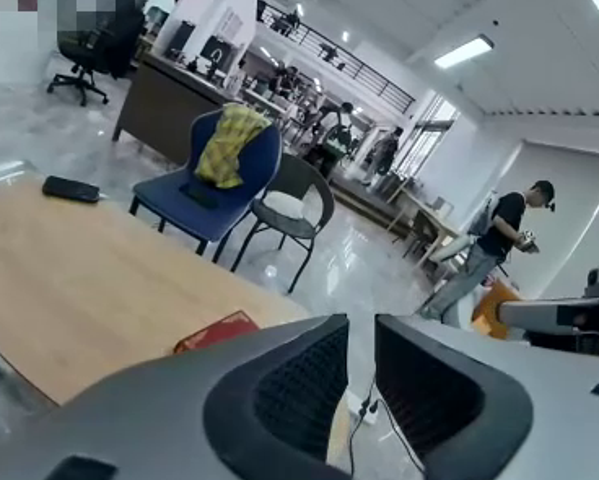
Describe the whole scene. This is a tilted view of a bright indoor workspace with a shiny floor, seen from above a pair of dark gripper jaws. A wooden table and two chairs are nearby, one of them draped with a cloth. Several people are further back, including one on the right in a black top and cap looking down at something in their hands.
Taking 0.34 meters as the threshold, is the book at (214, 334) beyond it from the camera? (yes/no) Yes
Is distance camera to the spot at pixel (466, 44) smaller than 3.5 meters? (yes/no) Yes
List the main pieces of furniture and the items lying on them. Chairs, tables, desk, yellow checked cloth, black phone-like object, flat red item.
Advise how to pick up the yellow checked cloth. Pinch a loose fold near the top of the chair back and lift it gently so the chair isn't dragged along.
